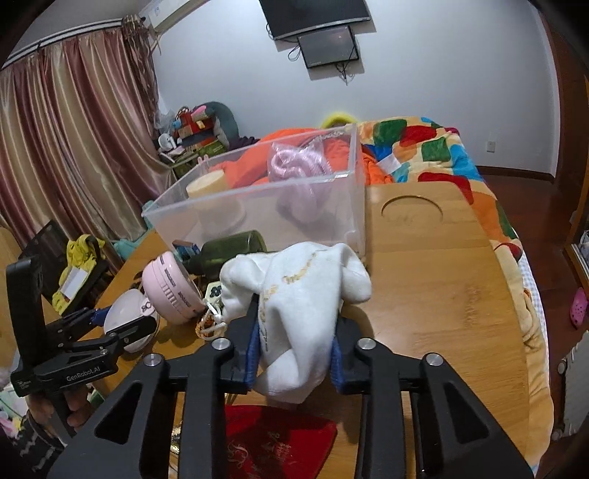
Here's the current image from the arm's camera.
please estimate depth for the surface at [314, 139]

Approx. 28.3 cm

What's the distance between the surface at [251, 275] and the surface at [306, 312]?

Approx. 3.5 cm

What is the depth value of the surface at [251, 275]?

Approx. 10.8 cm

Camera-to-surface at [210, 97] range?

Approx. 168.1 cm

What distance separates the surface at [185, 332] from the surface at [210, 97]?

Approx. 216.6 cm

